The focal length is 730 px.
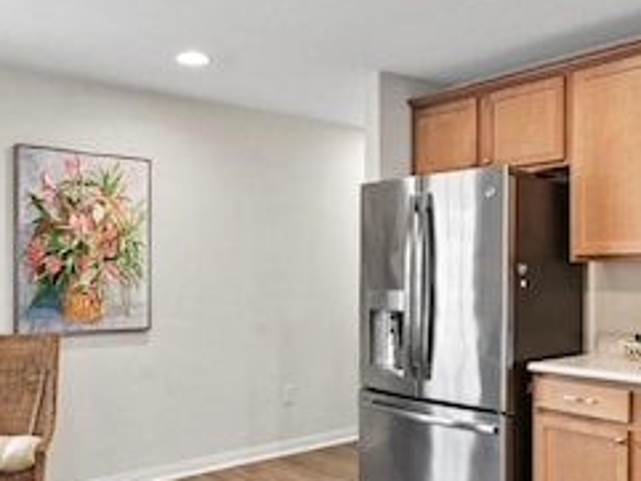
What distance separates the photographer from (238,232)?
196 inches

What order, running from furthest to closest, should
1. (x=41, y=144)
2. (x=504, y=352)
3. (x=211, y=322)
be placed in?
(x=211, y=322) > (x=41, y=144) > (x=504, y=352)

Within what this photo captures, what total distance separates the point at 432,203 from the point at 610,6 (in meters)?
1.12

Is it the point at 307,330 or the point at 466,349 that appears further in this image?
the point at 307,330

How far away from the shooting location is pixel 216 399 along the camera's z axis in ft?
15.8

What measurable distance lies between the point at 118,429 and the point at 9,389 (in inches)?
36.9

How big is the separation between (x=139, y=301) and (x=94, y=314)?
11.9 inches

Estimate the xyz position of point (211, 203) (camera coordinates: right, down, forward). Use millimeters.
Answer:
(-729, -234, 4838)

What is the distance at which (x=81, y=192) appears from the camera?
420cm

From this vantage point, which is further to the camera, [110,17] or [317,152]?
[317,152]

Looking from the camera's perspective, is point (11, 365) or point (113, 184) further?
point (113, 184)

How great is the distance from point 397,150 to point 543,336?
4.30 ft

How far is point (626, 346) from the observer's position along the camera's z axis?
3.32 m

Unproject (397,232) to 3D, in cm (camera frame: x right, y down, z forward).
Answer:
(38, -3, 367)

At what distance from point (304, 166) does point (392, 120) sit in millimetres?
1420

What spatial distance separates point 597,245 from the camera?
10.9ft

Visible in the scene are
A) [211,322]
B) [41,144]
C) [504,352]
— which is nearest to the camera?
[504,352]

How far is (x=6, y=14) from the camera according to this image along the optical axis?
319 cm

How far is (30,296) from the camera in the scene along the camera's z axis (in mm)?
4000

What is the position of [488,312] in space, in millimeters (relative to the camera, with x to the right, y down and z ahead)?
(743, 329, 3267)

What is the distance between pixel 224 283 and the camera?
491cm

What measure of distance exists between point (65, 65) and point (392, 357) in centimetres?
234

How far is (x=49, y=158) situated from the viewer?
4.08 m
